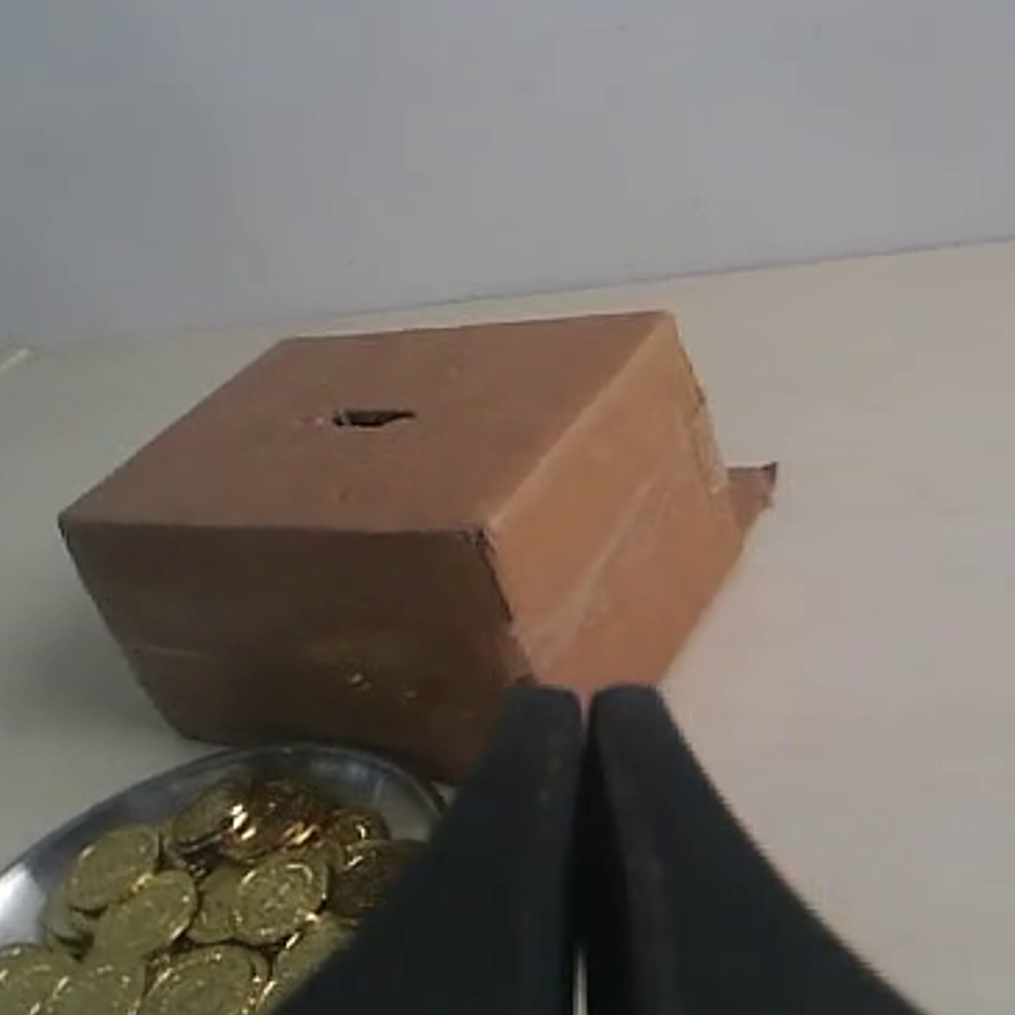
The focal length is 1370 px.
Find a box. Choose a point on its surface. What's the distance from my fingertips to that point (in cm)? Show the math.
Where the fingertips would meet: at (571, 773), depth ≈ 12.0 cm
Box: at (399, 524), depth ≈ 41.1 cm
Forward = object depth − fingertip depth = 41.1 − 12.0 = 29.1 cm
Right of the fingertips ≈ -5.3 cm
Down from the fingertips ≈ 0.3 cm
Total distance = √(forward² + right² + down²) = √(29.1² + (-5.3)² + 0.3²) = 29.6 cm
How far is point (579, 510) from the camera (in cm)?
43.5
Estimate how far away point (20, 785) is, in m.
0.557
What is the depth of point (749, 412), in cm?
63.5
